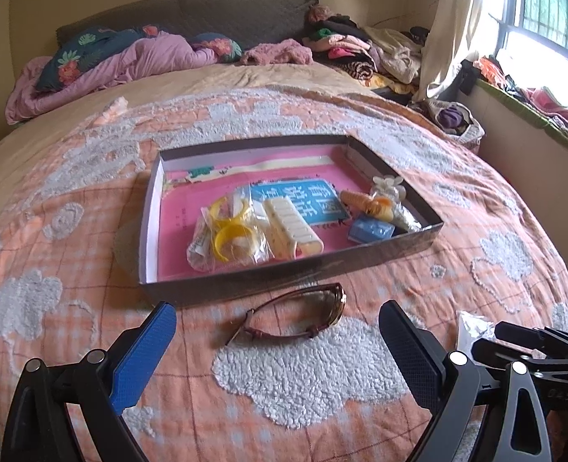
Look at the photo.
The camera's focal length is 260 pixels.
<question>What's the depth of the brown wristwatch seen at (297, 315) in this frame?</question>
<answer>Approx. 0.20 m</answer>
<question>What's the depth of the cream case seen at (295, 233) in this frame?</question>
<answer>Approx. 0.21 m</answer>
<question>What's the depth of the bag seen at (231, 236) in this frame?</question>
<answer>Approx. 0.21 m</answer>
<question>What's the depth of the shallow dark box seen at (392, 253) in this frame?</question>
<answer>Approx. 0.24 m</answer>
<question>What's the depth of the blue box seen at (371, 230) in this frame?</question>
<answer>Approx. 0.24 m</answer>
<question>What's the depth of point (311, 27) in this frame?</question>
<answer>Approx. 1.52 m</answer>
